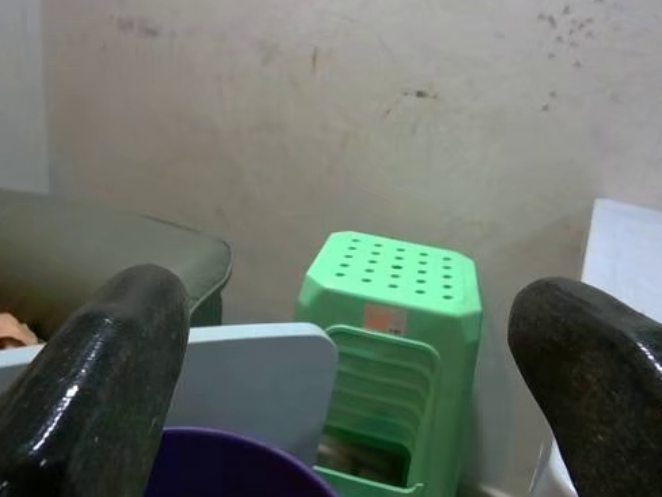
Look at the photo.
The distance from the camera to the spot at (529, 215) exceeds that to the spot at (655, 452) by 87.7 centimeters.
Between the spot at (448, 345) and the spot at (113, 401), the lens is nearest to the spot at (113, 401).
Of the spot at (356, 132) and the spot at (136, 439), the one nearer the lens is the spot at (136, 439).
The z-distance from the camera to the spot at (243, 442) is 45.7 centimeters.
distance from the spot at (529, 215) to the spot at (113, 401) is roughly 95.4 centimeters
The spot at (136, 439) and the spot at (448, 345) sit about 72.1 centimeters from each other.
